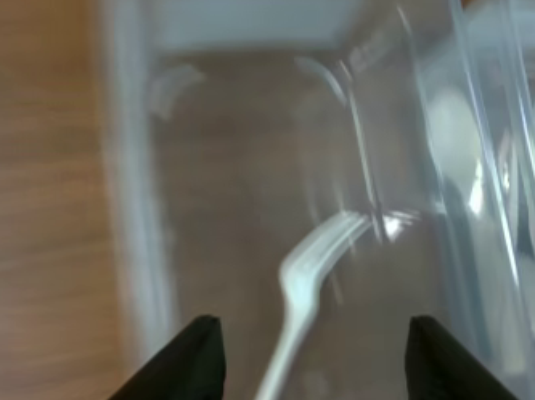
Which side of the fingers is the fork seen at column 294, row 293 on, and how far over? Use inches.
Left 0.5 in.
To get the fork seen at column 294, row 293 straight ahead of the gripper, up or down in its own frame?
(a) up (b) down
(b) down
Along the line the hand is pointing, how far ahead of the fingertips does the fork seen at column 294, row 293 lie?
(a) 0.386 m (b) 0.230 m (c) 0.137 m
(c) 0.137 m
